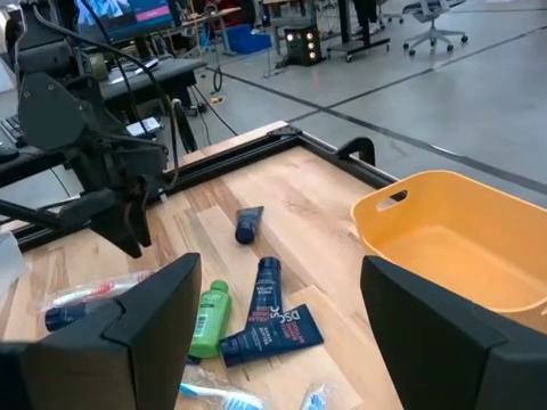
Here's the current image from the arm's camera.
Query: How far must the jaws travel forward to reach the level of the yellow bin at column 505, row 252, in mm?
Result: 262mm
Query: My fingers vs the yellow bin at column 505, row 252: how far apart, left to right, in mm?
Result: right by 270mm
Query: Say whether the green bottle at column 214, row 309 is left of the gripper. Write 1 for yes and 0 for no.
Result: 1
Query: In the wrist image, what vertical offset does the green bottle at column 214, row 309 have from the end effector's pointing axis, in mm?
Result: down by 200mm
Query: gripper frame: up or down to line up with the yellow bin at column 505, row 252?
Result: down
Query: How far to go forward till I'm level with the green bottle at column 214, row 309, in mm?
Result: 255mm
